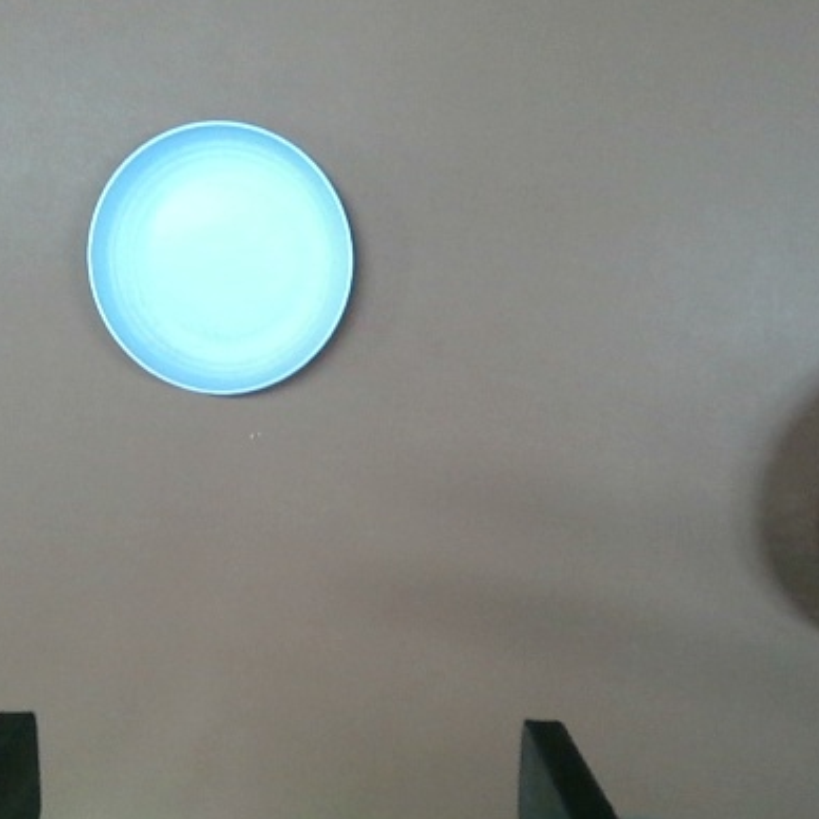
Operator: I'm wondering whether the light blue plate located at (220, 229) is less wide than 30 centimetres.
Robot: Yes.
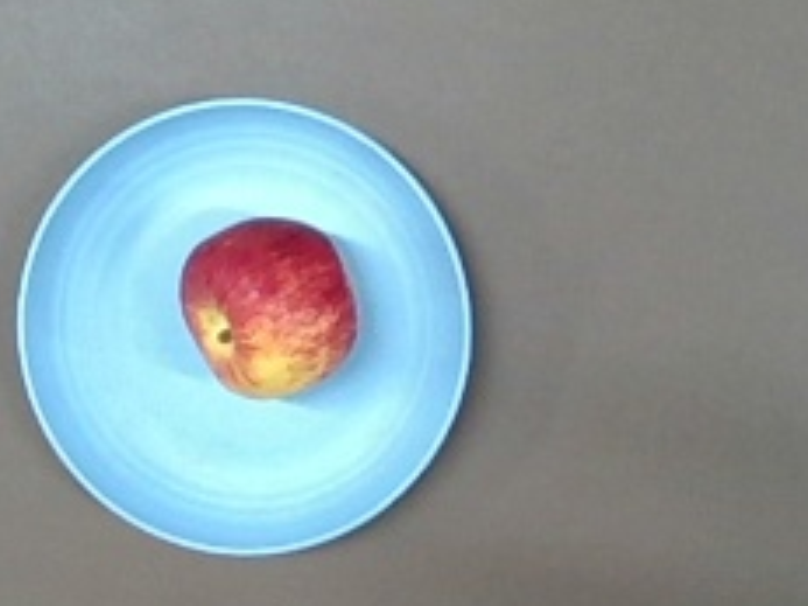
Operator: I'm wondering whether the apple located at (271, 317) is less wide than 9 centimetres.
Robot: Yes.
